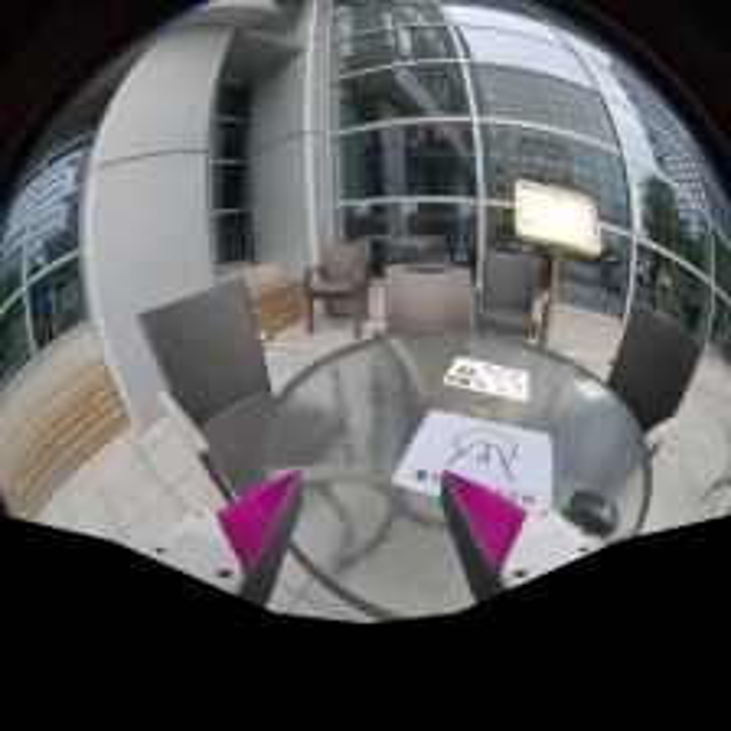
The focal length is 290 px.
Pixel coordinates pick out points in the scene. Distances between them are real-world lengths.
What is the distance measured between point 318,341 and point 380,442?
2.513m

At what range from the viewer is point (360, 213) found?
3.316 metres

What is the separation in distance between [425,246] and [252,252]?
8.294 ft

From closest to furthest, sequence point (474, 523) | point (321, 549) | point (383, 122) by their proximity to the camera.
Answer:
point (474, 523) < point (321, 549) < point (383, 122)

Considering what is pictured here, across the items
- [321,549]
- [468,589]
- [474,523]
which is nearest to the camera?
[474,523]

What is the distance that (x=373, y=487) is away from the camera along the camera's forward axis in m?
0.414

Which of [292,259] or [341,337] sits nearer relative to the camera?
[341,337]

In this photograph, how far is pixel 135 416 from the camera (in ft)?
5.228

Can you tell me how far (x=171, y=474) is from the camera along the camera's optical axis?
135.6cm

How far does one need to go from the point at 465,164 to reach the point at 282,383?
293.7cm

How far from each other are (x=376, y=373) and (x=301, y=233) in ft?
9.817

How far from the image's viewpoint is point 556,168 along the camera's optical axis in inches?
72.74

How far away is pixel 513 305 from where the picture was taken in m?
2.428

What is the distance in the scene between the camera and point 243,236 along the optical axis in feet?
13.086

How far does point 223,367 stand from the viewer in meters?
1.146

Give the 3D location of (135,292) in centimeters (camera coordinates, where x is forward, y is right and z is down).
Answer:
(146.4, -164.1, -51.5)

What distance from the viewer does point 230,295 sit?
1149mm

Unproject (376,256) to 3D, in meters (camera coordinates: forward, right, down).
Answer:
(3.461, 0.136, -1.381)

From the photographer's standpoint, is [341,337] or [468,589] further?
[341,337]

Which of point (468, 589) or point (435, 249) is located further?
point (435, 249)

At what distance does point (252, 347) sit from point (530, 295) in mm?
2436

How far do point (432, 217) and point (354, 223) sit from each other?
1.060 metres

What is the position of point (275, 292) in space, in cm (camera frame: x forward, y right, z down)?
(309.3, -103.7, -83.2)
